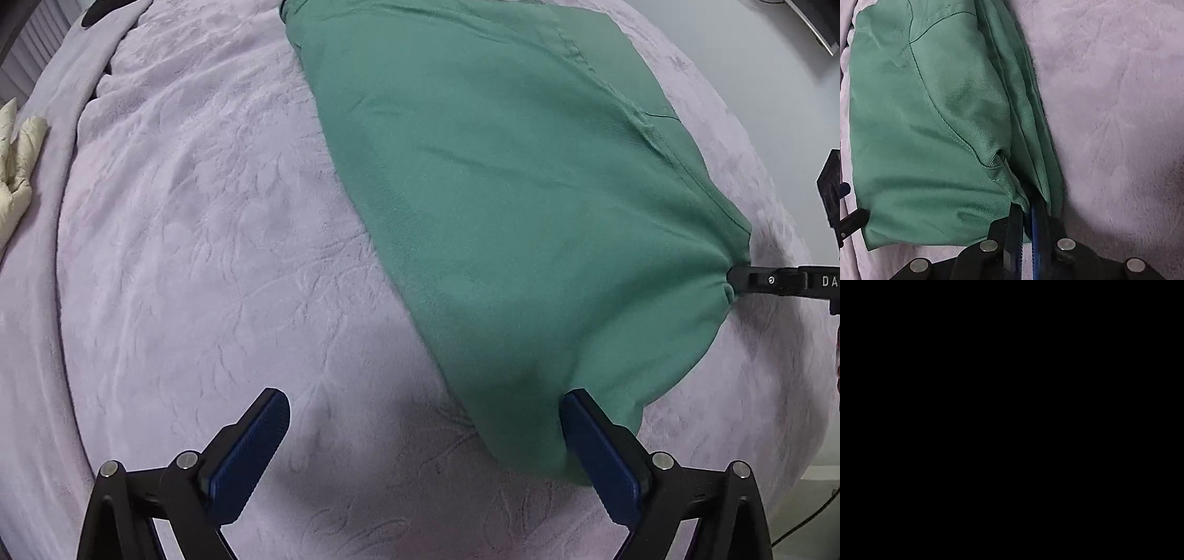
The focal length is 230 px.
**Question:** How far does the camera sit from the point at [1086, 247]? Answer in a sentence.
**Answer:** The point at [1086, 247] sits 0.075 m from the camera.

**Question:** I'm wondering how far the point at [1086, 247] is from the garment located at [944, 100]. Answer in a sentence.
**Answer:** distance from the garment located at [944, 100] to the point at [1086, 247] is roughly 0.106 m

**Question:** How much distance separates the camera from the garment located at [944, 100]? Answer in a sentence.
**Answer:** The distance from the camera to the garment located at [944, 100] is 0.127 m.

